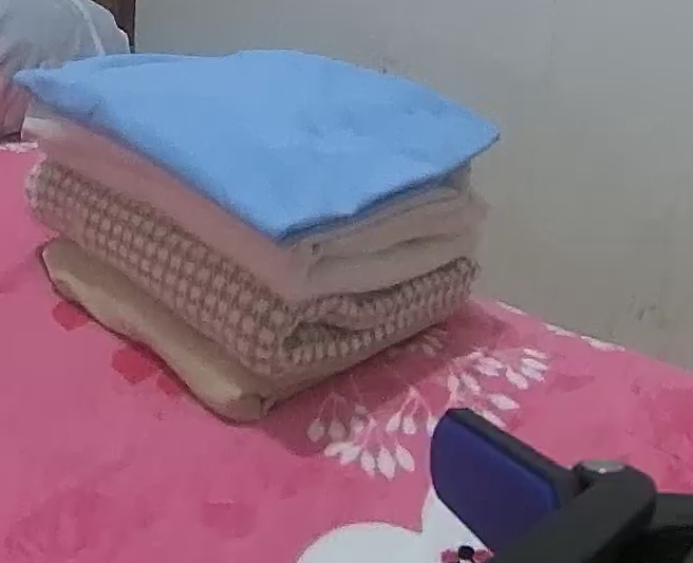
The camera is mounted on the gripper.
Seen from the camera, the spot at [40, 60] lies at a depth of 910 millimetres.
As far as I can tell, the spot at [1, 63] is 868 millimetres from the camera.
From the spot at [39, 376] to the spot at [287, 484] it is 199 millimetres.
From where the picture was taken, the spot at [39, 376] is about 518 millimetres away.
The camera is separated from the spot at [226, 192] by 415 millimetres.
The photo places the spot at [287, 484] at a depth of 449 millimetres.
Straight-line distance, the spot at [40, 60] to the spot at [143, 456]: 647 millimetres.
